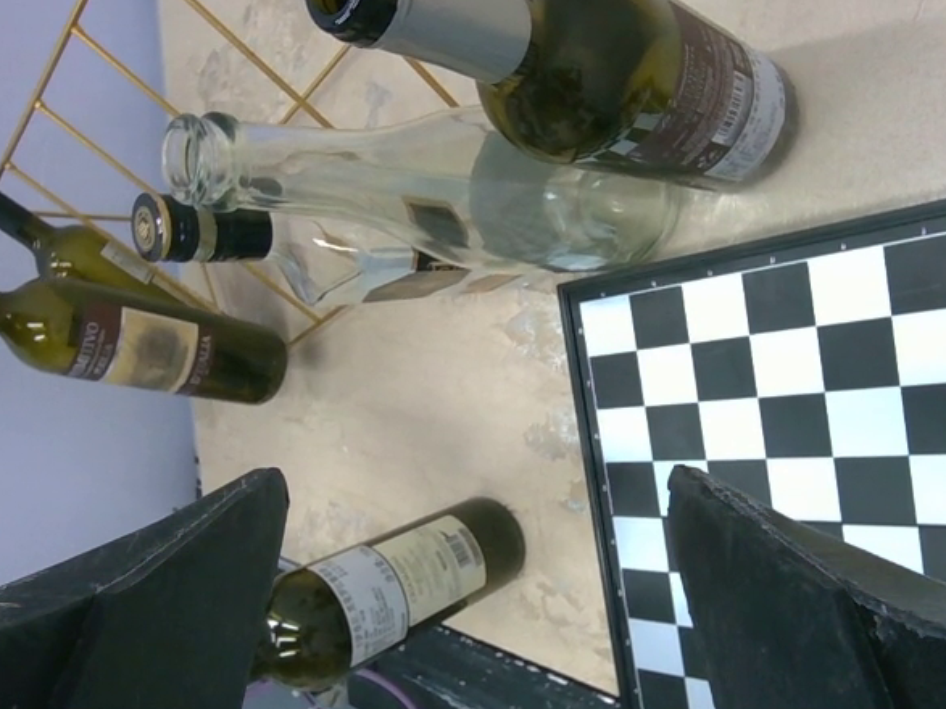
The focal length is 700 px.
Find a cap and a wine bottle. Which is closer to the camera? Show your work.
Cap: at (182, 232), depth ~ 29.1 cm
Wine bottle: at (82, 329), depth ~ 50.1 cm
Comparison: 29.1 < 50.1
Closer: cap
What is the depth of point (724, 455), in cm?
41.3
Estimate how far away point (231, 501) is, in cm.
12.8
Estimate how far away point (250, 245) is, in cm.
31.8
